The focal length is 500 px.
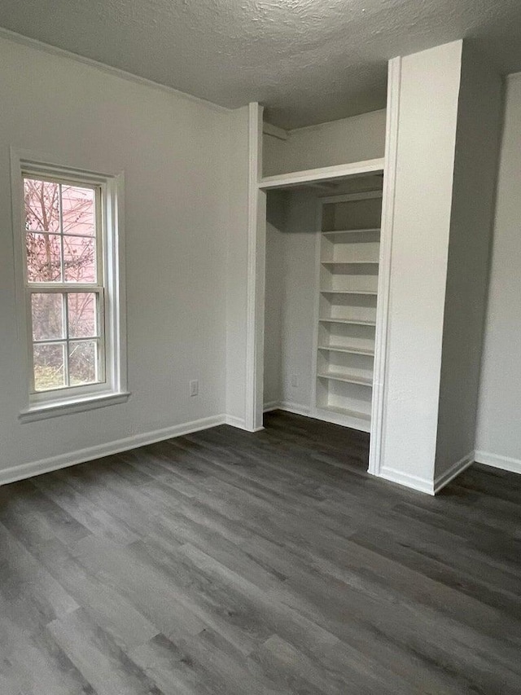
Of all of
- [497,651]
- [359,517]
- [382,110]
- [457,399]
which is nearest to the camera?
[497,651]

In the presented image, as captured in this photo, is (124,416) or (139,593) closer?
(139,593)

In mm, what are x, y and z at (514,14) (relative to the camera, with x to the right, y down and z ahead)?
(1307, -1711, 2555)

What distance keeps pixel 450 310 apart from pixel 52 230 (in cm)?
264

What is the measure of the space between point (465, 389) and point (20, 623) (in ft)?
9.66

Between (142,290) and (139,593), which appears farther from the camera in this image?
(142,290)

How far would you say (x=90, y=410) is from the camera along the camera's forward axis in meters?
3.56

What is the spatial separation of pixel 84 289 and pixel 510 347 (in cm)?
305

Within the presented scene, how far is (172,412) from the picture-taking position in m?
4.11

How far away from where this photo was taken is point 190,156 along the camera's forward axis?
396 cm

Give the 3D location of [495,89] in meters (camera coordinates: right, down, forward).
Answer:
(1.55, -1.70, 3.28)

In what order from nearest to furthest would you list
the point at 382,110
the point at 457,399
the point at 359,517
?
the point at 359,517
the point at 457,399
the point at 382,110

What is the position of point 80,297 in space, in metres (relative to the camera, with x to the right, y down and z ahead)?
(-1.27, -0.35, 3.51)

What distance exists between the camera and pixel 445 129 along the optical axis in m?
2.95

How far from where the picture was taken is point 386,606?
6.88 feet

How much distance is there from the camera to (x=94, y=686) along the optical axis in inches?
65.2

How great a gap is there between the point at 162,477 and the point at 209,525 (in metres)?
0.73

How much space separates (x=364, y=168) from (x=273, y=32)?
99cm

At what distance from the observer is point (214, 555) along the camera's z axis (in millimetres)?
2434

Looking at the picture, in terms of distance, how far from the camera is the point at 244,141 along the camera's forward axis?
13.5 feet

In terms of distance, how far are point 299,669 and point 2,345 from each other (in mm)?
2461

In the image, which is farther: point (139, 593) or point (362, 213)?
point (362, 213)

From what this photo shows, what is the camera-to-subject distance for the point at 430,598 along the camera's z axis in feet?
7.09
